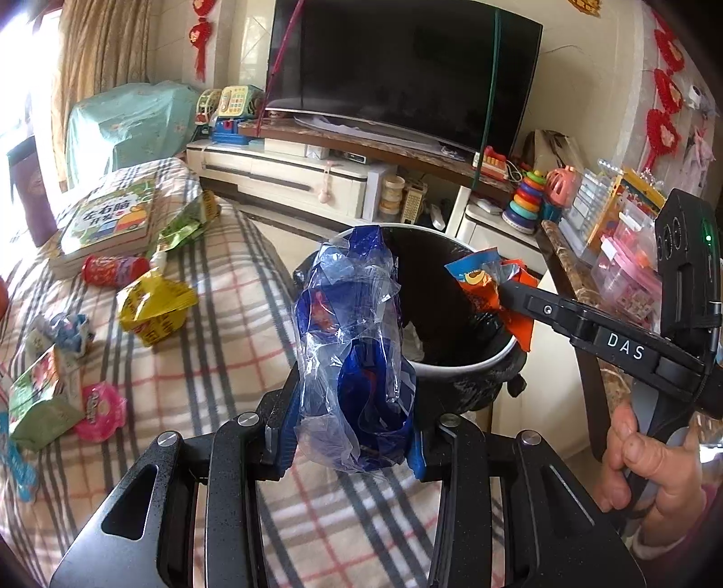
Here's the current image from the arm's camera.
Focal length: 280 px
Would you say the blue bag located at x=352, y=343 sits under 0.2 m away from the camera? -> Yes.
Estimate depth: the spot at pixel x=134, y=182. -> 38.7 cm.
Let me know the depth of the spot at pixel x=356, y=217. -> 117.4 cm.
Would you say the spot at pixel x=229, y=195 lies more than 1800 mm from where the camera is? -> No.
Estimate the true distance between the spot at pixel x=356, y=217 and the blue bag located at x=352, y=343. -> 114.8 cm.
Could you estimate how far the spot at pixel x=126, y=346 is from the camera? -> 17.5 cm.
